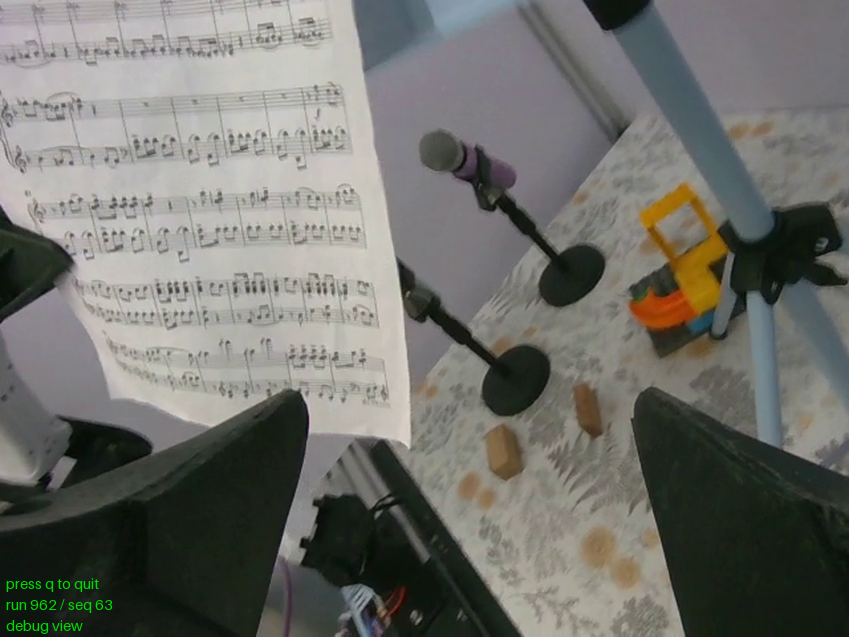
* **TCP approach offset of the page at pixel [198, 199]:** 4.7 inches
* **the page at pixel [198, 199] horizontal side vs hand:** left
